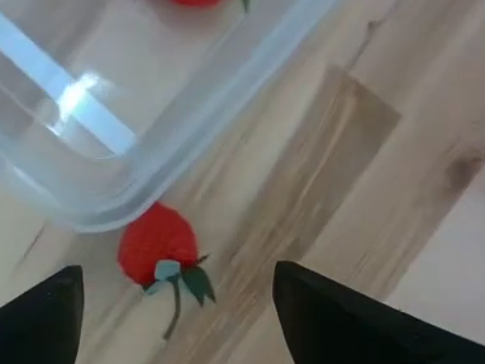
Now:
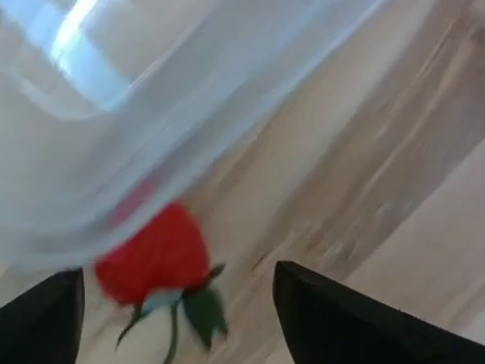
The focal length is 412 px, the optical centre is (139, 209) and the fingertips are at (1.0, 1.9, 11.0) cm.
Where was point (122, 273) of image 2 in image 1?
[136, 256]
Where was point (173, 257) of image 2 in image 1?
[173, 241]
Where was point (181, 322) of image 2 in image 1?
[182, 289]
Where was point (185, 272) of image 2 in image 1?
[183, 253]
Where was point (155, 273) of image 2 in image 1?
[161, 254]
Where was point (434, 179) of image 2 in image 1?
[347, 187]
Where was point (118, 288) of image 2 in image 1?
[134, 267]
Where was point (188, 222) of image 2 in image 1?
[180, 224]
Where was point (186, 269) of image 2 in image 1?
[183, 251]
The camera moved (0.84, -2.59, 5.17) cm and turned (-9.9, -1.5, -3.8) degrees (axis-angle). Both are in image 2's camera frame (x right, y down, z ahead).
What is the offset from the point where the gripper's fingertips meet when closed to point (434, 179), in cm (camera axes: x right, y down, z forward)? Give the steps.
Same point in image 1: (347, 187)
Lens distortion: small
Corrected for the turn = (347, 187) rotated by (9.9, 1.5, 3.8) degrees = (369, 128)
Disparity in x = 369 − 434 = -65 px
Pixels from centre = 369 − 139 = 230 px
Depth = (focal length × move right − pixels from centre × move ahead) ÷ disparity = (412 × 0.84 − 230 × 5.17) ÷ (-65) = (346.08 − 1189.1) ÷ (-65) = -843.02 ÷ (-65) = 13.0 cm
Right of the camera ≈ 9.5 cm
Down from the camera ≈ -1.0 cm
Offset = (right, down, depth) − fingertips = (9.5, -1.0, 13.0) − (1.0, 1.9, 11.0) = (8.5, -2.9, 2.0) cm
Between the fingers? no
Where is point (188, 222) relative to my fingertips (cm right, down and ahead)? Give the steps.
Same point in image 1: (180, 224)
Lens distortion: small
Corrected for the turn = (180, 224) rotated by (9.9, 1.5, 3.8) degrees = (193, 156)
Disparity in y = 156 − 222 = -66 px
Pixels from centre = 156 − 209 = -53 px
Depth = (focal length × move down − pixels from centre × move ahead) ÷ disparity = (412 × (-2.59) − (-53) × 5.17) ÷ (-66) = (-1067.08 − (-274.01)) ÷ (-66) = -793.07 ÷ (-66) = 12.0 cm
Right of the camera = (x − centre x) × depth ÷ focal length = (188 − 139) × 12.0 ÷ 412 = 1.4 cm
Down from the camera = (y − centre y) × depth ÷ focal length = (222 − 209) × 12.0 ÷ 412 = 0.4 cm
Offset = (right, down, depth) − fingertips = (1.4, 0.4, 12.0) − (1.0, 1.9, 11.0) = (0.4, -1.5, 1.0) cm
Between the fingers? no
